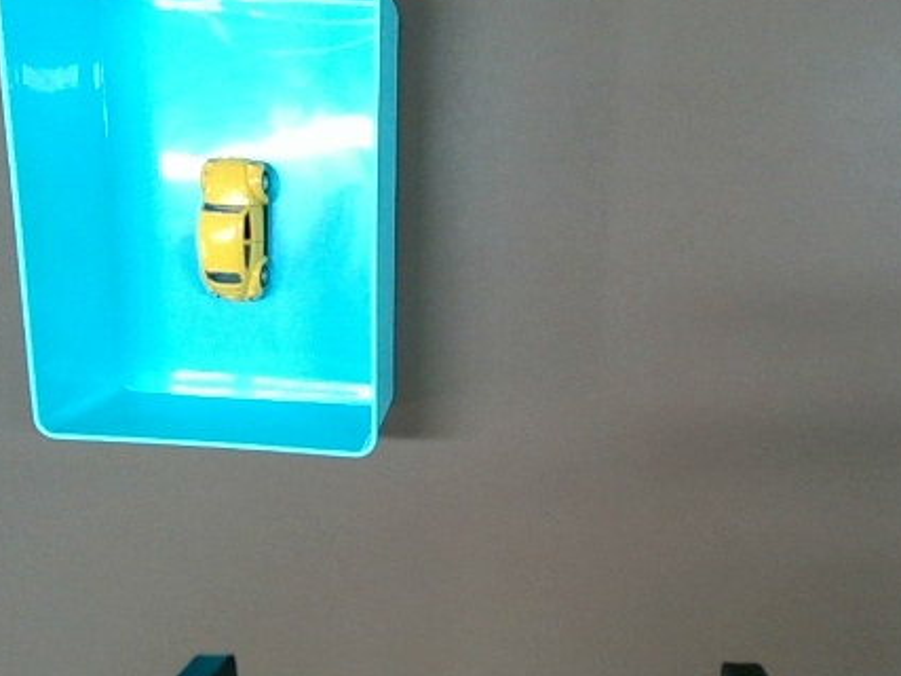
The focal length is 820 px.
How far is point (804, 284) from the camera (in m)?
0.616
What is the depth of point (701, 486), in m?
0.657
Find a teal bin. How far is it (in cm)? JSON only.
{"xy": [157, 53], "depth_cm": 59.5}
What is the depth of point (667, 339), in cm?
63.0
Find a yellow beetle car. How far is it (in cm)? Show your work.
Pixel: (233, 222)
Edge pixels: (234, 159), (234, 301)
Size in the image = 301 - 159 = 142 px
Actual size: about 10.3 cm
Depth = focal length * actual size / size in the image = 820 * 10.3 / 142 = 59.5 cm
